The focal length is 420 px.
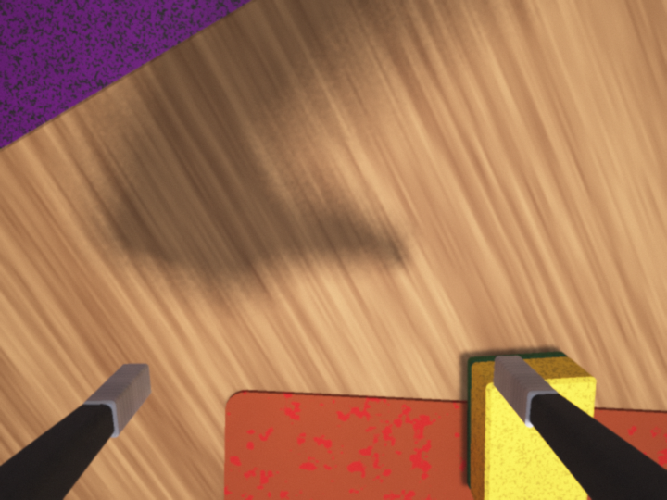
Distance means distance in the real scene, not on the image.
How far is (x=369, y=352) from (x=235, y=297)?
84mm

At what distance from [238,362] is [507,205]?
0.177 meters

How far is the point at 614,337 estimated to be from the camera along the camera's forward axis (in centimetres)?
24.7

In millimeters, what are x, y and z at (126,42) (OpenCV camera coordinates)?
(-413, -414, 835)

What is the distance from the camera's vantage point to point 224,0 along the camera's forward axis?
822 mm

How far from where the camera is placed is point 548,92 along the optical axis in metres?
0.218

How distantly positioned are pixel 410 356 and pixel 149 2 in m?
0.891

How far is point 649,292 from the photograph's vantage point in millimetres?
242

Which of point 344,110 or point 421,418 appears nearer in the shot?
point 344,110

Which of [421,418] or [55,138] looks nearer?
[55,138]

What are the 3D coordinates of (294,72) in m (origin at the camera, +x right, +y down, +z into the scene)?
(-0.020, -0.091, 0.214)

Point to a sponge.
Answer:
(512, 445)

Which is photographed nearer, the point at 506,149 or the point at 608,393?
the point at 506,149

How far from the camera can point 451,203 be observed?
0.752 feet

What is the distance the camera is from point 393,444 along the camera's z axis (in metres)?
0.257

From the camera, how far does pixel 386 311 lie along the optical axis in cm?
24.2

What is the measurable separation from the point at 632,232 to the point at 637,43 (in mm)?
99

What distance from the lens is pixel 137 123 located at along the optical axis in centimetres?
21.8
